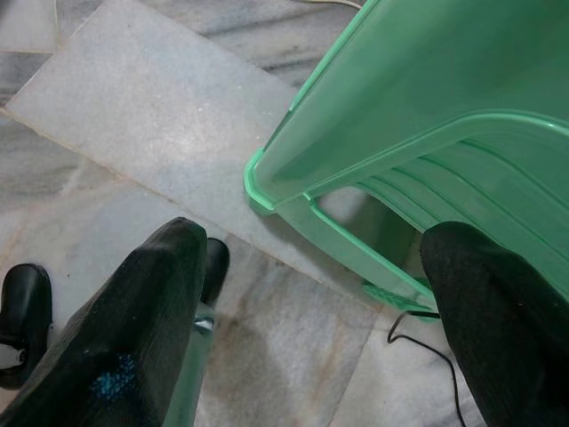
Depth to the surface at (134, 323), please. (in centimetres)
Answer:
~5.9 centimetres
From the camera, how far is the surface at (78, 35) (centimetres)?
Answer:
~64.6 centimetres
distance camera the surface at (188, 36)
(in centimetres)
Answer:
~67.1 centimetres
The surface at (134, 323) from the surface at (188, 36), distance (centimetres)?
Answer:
~71.8 centimetres
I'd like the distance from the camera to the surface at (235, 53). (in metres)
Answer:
~0.680 metres
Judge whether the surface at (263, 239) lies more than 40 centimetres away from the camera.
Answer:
Yes
